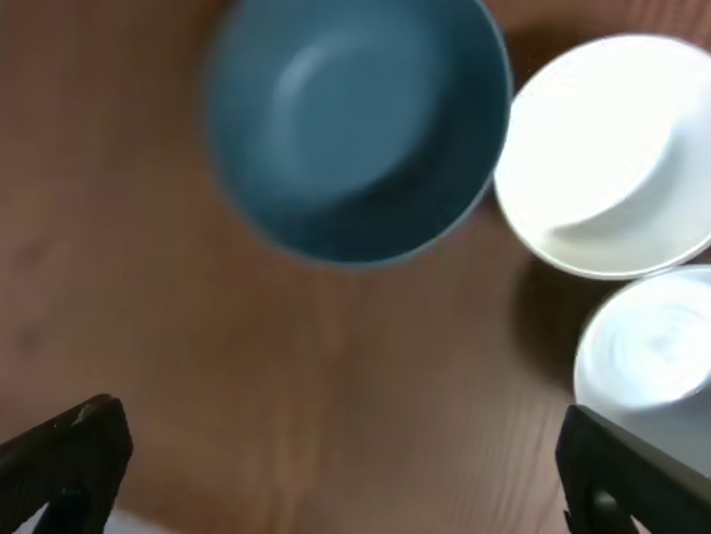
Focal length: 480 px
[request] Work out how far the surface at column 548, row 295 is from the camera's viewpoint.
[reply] 301 millimeters.
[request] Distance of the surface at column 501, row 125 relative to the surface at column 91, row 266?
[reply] 314 millimeters.
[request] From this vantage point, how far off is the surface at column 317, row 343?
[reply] 338 millimeters.
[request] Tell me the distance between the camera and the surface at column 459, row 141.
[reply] 288 millimeters.
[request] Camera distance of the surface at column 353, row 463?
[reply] 347 millimeters.
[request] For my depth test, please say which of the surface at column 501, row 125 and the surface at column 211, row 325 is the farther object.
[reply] The surface at column 211, row 325.
